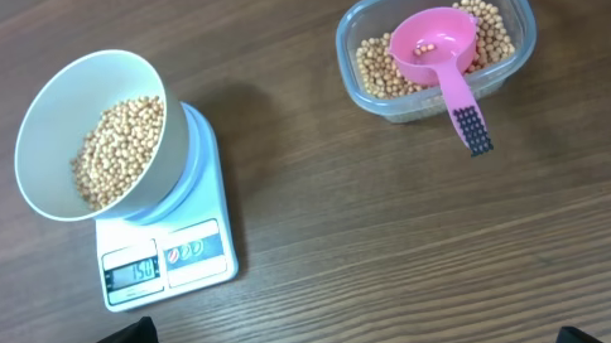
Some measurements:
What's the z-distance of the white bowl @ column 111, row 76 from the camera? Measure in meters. Maybe 0.416 meters.
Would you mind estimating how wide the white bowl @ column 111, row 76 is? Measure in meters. 0.167 meters, roughly.
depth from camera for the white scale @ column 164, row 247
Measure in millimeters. Approximately 415 millimeters.
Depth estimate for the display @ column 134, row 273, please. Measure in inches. Its depth is about 16.5 inches.
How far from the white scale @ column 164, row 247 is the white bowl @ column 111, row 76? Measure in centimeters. I'd say 18.4 centimeters.
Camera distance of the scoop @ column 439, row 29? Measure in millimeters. Roughly 376 millimeters.
